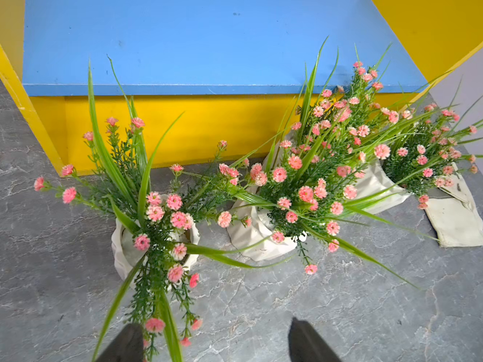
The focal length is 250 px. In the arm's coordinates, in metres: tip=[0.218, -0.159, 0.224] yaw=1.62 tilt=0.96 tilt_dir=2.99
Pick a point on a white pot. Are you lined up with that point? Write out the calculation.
White pot: pixel (127, 254)
Where the gripper would land if it went straight down: (162, 332)
Offset right in the image ~ -0.044 m
Offset up in the image ~ 0.061 m
Image right, in the arm's axes = (cos(yaw), sin(yaw)) = (cos(1.62), sin(1.62)) = (-0.049, 0.999)
Image up, in the arm's axes = (-sin(yaw), cos(yaw)) = (-0.999, -0.049)
Move = offset right * image right + offset up * image up = -0.044 * (-0.049, 0.999) + 0.061 * (-0.999, -0.049) = (-0.059, -0.047) m
New position = tip + move = (0.218, -0.159) + (-0.059, -0.047) = (0.159, -0.206) m
Length of the move = sqrt((-0.059)**2 + (-0.047)**2) = 0.075 m
Lined up (within 0.02 m)? 0.075 >= 0.02, so no
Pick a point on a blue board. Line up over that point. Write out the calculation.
Blue board: pixel (215, 38)
Where the gripper would land if it went straight down: (162, 332)
Offset right in the image ~ 0.021 m
Offset up in the image ~ 0.273 m
Image right, in the arm's axes = (cos(yaw), sin(yaw)) = (cos(1.62), sin(1.62)) = (-0.049, 0.999)
Image up, in the arm's axes = (-sin(yaw), cos(yaw)) = (-0.999, -0.049)
Move = offset right * image right + offset up * image up = 0.021 * (-0.049, 0.999) + 0.273 * (-0.999, -0.049) = (-0.274, 0.008) m
New position = tip + move = (0.218, -0.159) + (-0.274, 0.008) = (-0.056, -0.151) m
Length of the move = sqrt((-0.274)**2 + 0.008**2) = 0.274 m
Lined up before the move (within 0.02 m)? 0.274 >= 0.02, so no
